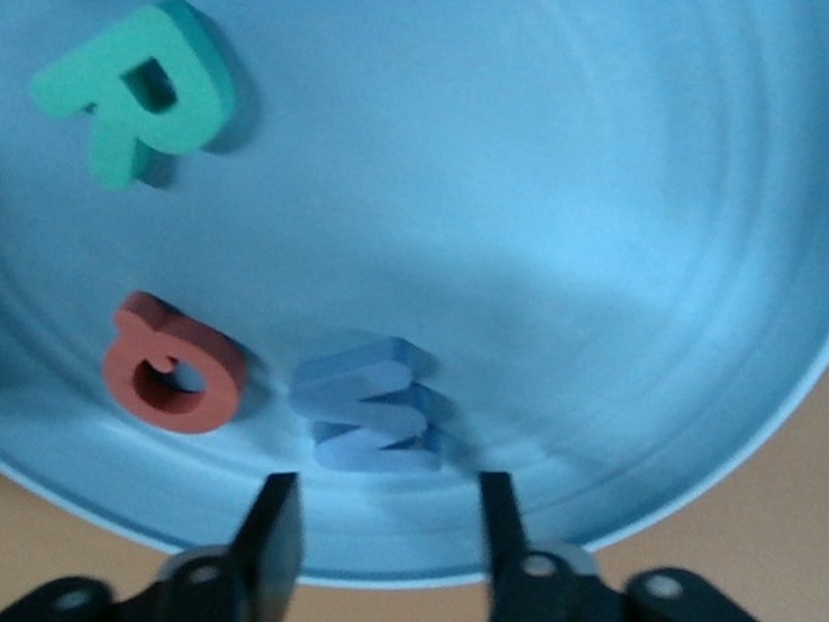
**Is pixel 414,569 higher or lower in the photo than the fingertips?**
In the photo, pixel 414,569 appears lower than the fingertips.

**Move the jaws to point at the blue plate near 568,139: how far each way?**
Aligning the claw with the blue plate near 568,139 in the end effector's frame takes 35mm right and 84mm up.

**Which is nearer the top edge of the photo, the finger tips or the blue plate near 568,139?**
The blue plate near 568,139 is nearer the top of the photo than the finger tips.

